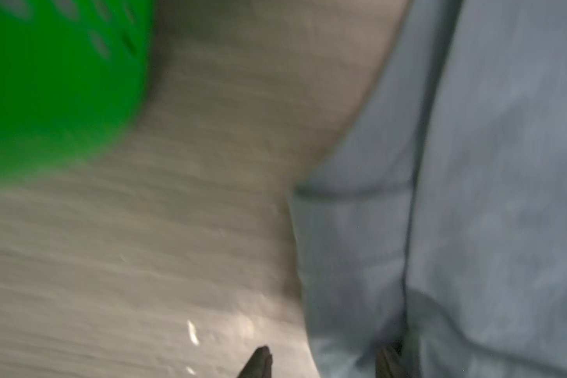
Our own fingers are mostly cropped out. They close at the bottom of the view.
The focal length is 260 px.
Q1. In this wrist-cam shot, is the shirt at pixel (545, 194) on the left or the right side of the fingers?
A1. right

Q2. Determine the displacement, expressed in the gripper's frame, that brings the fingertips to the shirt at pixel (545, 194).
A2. 7.8 centimeters to the right, then 5.4 centimeters up, then 2.0 centimeters forward

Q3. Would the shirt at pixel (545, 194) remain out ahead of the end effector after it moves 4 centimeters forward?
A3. nope

